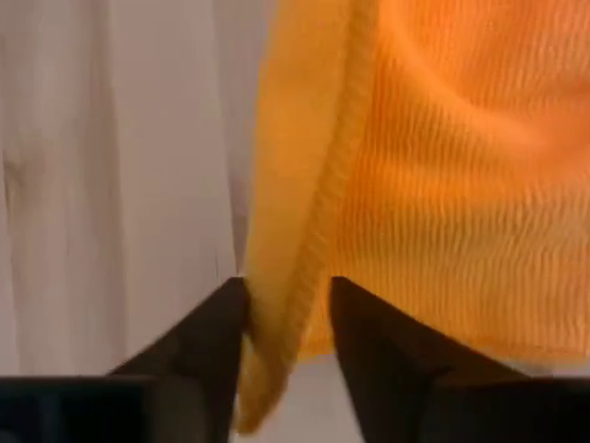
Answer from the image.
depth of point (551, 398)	4cm
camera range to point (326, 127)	10cm
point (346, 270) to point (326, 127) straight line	4cm
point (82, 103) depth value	14cm
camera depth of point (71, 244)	14cm
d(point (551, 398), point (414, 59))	9cm
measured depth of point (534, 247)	11cm
